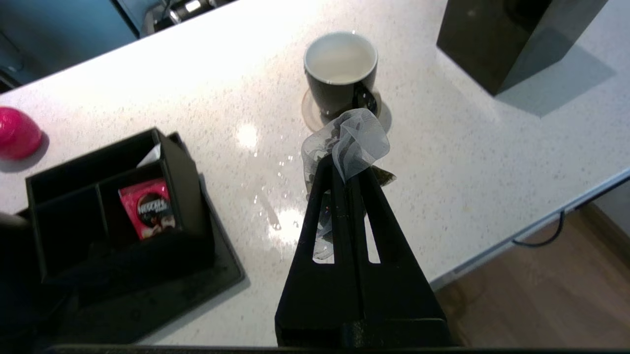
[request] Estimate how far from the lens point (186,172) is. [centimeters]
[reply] 38.9
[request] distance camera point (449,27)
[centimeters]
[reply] 46.2
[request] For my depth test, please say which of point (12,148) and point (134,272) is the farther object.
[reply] point (12,148)
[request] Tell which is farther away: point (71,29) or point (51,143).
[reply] point (71,29)
